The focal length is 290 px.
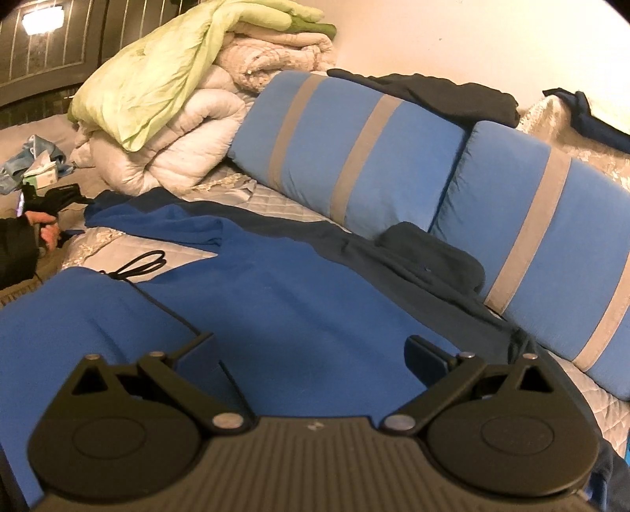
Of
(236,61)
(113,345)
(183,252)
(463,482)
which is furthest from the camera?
(236,61)

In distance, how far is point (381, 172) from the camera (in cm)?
57.0

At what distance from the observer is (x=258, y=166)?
0.743 metres

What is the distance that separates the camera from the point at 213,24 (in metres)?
0.528

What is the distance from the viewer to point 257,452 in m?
0.047

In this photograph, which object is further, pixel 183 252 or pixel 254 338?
pixel 183 252

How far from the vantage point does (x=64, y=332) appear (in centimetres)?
17.3

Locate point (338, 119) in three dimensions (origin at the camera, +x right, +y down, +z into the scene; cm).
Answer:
(5.6, -32.7, 60.6)

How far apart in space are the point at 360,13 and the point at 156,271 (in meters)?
1.094

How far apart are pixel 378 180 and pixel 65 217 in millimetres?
740

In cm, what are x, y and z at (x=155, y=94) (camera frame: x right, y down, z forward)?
(-35.2, -38.2, 51.2)

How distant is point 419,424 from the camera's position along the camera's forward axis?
5.5cm

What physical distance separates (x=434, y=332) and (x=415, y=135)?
0.390m

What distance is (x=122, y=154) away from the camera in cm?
57.2

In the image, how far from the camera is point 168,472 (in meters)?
0.038

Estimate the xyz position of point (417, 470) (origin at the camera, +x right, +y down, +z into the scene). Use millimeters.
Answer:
(19, 36, 41)

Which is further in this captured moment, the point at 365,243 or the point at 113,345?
the point at 365,243

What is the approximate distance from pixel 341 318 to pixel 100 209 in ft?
1.898

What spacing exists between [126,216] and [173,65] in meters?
0.361

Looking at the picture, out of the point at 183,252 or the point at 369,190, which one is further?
the point at 369,190

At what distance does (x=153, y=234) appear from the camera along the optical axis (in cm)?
50.5

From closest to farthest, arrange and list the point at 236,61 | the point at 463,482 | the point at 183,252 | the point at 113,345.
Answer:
the point at 463,482 → the point at 113,345 → the point at 183,252 → the point at 236,61

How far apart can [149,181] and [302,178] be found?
398 mm
